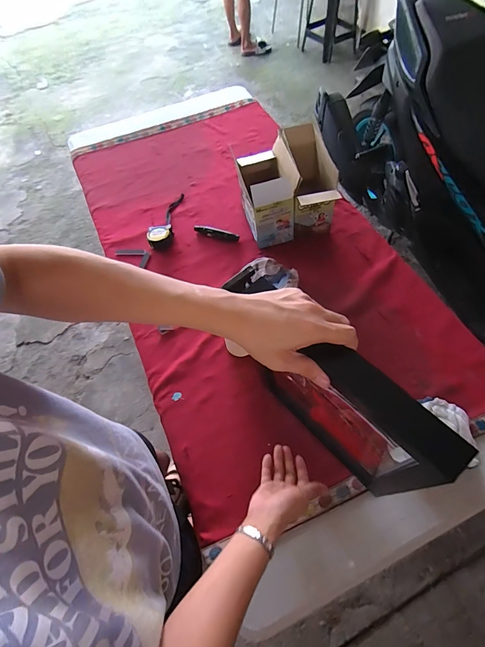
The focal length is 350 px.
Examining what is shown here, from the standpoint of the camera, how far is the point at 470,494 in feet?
1.970

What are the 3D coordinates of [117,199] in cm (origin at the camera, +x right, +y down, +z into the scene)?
(-38.9, -38.9, 109.3)

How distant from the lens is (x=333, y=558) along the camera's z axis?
0.582 meters

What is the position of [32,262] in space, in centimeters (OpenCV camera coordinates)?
(-20.1, -5.8, 33.7)

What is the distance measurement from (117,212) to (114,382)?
808mm

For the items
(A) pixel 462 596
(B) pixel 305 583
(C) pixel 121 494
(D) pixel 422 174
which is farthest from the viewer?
(D) pixel 422 174

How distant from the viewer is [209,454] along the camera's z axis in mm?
688

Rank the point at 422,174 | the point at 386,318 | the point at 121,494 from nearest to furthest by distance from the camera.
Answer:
the point at 121,494, the point at 386,318, the point at 422,174

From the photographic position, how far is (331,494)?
630mm

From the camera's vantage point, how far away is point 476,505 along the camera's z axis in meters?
0.596

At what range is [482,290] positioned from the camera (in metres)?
1.427

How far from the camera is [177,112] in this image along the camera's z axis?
129.9 cm

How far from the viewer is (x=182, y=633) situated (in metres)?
0.377

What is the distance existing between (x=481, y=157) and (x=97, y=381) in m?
1.725

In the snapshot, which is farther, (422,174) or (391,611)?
(422,174)

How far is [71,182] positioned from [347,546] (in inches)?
100.51

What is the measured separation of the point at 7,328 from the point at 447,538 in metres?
2.148

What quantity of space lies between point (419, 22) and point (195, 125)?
846 millimetres

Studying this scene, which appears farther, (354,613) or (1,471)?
(354,613)

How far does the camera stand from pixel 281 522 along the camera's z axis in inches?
19.12

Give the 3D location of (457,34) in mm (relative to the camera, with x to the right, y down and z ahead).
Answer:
(695, -932, 1112)

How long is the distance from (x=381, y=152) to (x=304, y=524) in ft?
5.314

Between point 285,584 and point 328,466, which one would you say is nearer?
point 285,584
